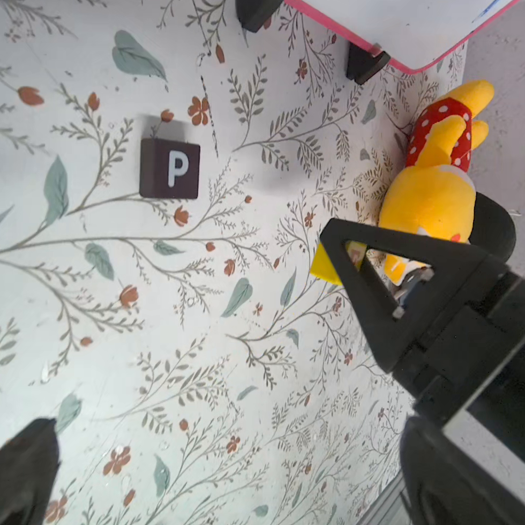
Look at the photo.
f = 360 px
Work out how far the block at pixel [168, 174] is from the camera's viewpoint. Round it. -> 19 centimeters, roughly.
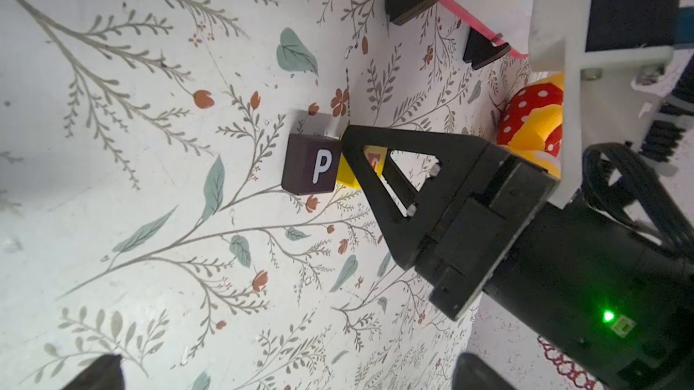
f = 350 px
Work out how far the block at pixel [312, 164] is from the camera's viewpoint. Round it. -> 18 centimeters, roughly.
